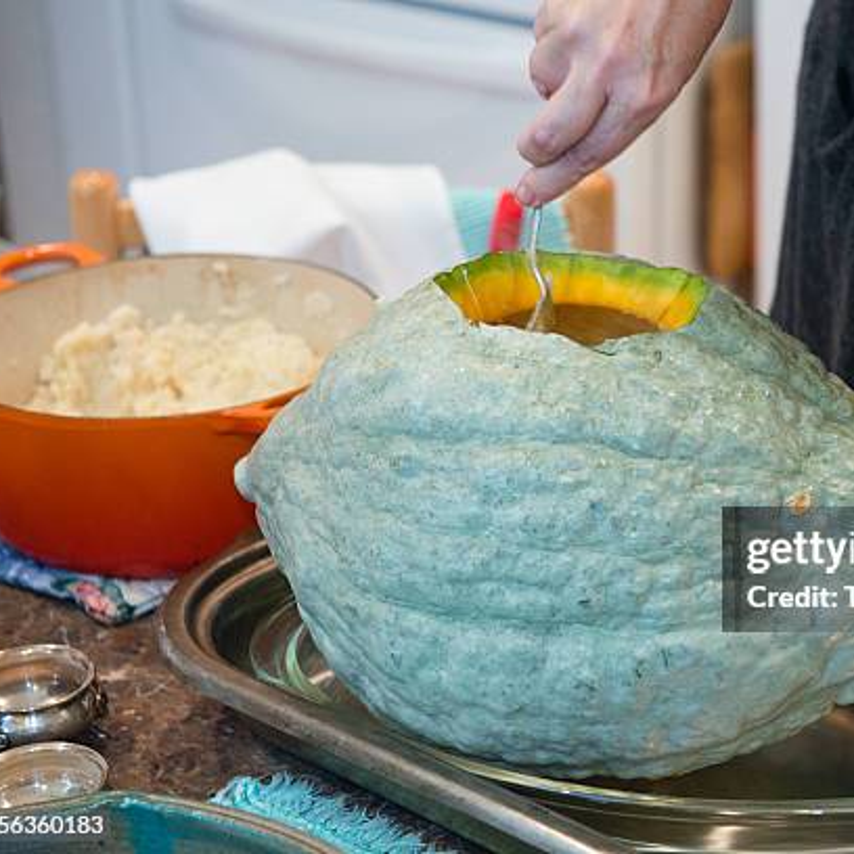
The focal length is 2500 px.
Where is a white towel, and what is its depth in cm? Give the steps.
Position in the image: (306, 216)
Edges: (135, 199), (457, 233)
Size in the image = √((457 - 135)² + (233 - 199)²) = 324 px
Real size ≈ 24.0 cm
Distance from the camera = focal length · real size / size in the image = 2500 · 24.0 / 324 = 185.2 cm
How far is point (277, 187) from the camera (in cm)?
184.8
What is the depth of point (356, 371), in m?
1.245
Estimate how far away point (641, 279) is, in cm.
126.8
